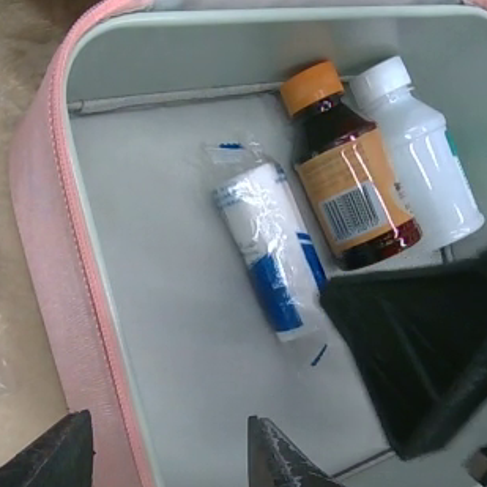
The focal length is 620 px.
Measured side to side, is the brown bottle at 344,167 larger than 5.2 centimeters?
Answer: no
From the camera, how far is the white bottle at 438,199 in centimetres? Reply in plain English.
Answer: Somewhere near 31.6 centimeters.
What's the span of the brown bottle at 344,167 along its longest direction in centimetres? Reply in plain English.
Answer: Around 9.9 centimeters long.
